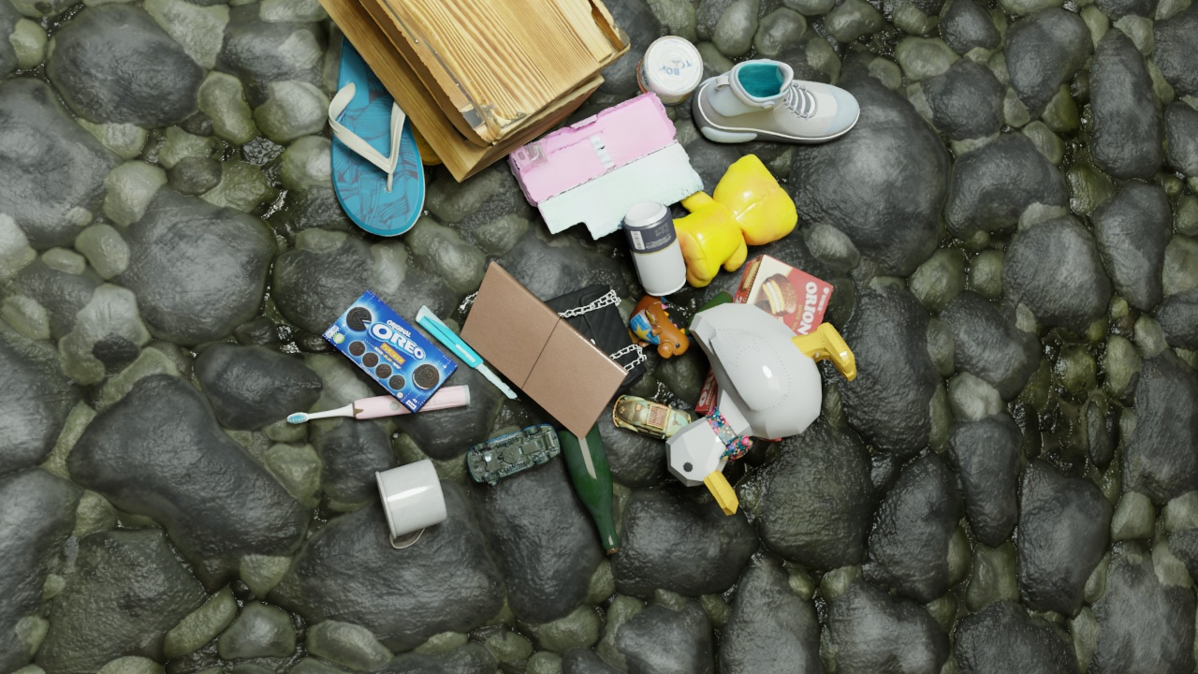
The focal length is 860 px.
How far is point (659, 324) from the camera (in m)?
1.13
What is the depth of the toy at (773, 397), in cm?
108.4
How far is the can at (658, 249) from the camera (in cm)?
113.1
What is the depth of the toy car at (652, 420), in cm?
115.3
